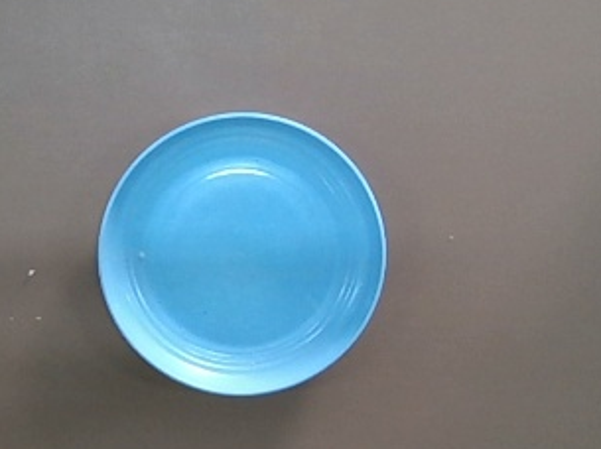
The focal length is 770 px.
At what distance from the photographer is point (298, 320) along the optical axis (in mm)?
553

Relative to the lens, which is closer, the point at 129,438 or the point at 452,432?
the point at 129,438

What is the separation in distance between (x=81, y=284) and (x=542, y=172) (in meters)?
0.344

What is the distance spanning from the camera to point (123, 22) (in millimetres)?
517

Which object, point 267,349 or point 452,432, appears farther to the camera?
point 452,432

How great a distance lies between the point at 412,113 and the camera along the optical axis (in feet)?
1.830

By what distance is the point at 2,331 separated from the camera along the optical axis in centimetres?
53.0

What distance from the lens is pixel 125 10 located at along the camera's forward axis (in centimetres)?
51.6

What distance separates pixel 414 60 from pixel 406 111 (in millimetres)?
36

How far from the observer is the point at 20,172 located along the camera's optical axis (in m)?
0.518

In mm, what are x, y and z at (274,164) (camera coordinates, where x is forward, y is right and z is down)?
(535, -19, -42)

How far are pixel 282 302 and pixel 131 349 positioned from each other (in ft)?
0.380

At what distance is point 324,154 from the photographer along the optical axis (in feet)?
1.728

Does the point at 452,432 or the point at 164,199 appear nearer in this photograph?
the point at 164,199

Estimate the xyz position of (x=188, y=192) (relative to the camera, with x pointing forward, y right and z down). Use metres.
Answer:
(0.531, -0.079, -0.023)

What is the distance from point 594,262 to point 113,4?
0.397 metres

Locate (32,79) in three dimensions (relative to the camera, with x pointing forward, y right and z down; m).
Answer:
(0.512, -0.186, -0.101)

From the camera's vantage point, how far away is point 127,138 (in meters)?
0.527

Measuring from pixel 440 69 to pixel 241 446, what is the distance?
1.019 ft

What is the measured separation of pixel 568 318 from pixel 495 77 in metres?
0.188

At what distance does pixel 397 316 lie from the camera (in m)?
0.575
